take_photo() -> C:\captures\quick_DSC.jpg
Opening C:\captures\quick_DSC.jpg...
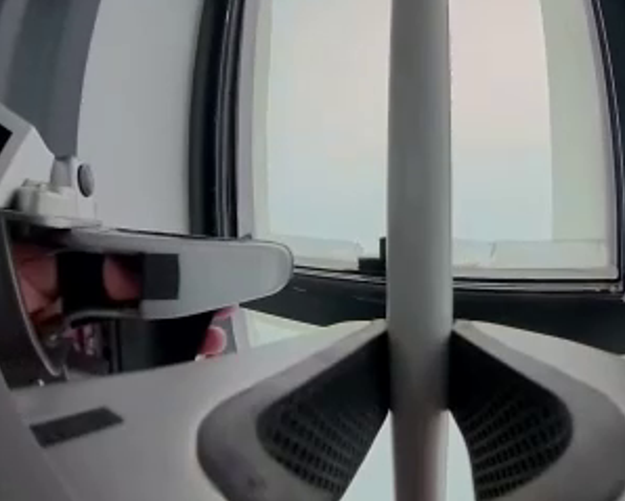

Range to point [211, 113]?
roughly 0.734 m
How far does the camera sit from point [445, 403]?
roughly 0.099 m
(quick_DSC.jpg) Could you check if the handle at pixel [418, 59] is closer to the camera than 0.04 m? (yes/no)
no
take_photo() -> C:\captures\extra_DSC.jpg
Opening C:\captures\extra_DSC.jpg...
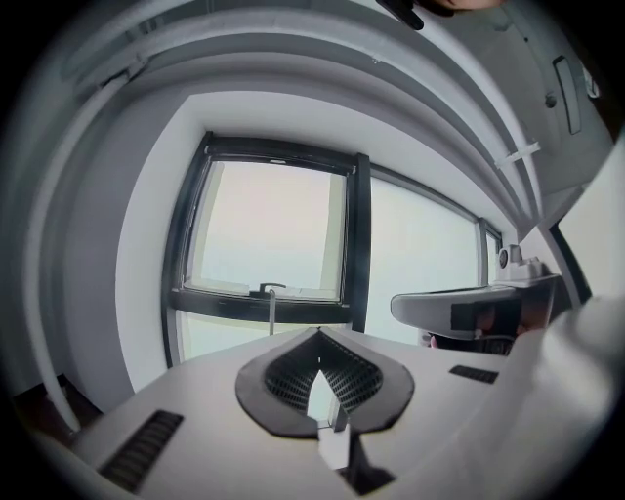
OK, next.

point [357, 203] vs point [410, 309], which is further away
point [357, 203]
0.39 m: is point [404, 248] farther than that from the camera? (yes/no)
yes
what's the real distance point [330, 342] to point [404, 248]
roughly 0.963 m
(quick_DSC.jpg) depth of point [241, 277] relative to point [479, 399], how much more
roughly 0.070 m
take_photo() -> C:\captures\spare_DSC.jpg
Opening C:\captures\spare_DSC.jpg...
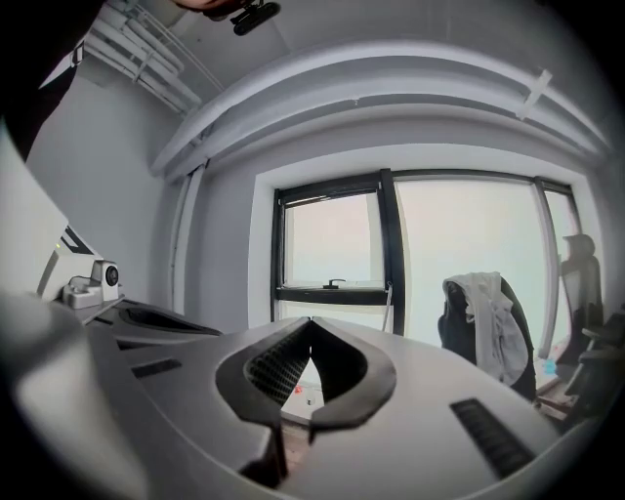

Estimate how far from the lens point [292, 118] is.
roughly 0.783 m
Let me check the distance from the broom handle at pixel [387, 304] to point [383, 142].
roughly 0.998 m
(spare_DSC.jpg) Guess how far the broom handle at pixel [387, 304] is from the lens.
roughly 0.845 m
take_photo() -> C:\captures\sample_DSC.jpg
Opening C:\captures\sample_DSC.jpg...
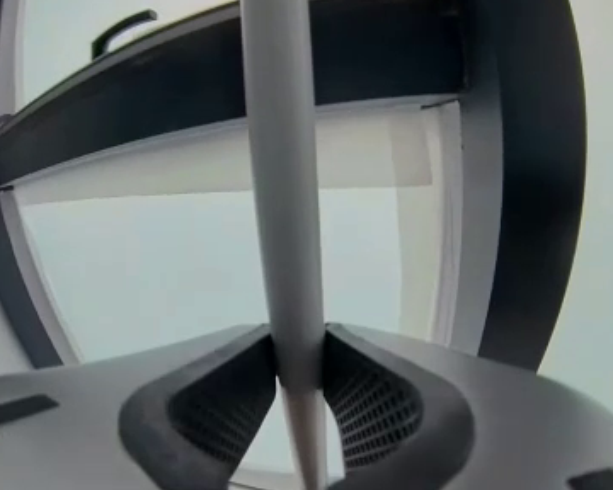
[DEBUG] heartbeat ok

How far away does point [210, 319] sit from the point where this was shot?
roughly 0.376 m
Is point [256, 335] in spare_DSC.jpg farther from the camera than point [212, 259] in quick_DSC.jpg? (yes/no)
no
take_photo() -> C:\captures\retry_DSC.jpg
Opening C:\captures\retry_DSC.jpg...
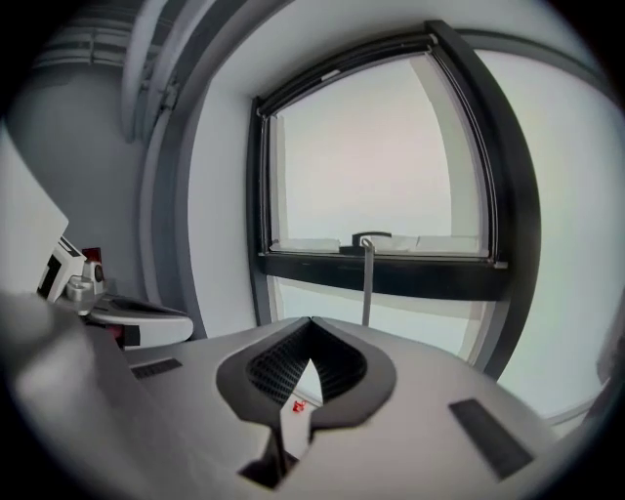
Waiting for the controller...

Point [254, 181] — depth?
roughly 0.610 m
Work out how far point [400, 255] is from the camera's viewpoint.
roughly 0.380 m
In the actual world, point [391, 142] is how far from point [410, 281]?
roughly 0.429 m
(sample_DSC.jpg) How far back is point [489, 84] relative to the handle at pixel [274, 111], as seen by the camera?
roughly 0.053 m
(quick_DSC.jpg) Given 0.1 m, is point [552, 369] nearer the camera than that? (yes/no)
yes
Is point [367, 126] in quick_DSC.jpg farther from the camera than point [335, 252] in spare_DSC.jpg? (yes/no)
no
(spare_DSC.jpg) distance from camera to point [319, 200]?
roughly 1.140 m
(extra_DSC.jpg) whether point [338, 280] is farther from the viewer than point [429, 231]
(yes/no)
no
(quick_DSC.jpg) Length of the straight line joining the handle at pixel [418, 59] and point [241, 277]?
roughly 0.118 m
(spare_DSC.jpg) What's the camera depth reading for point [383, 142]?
roughly 0.722 m
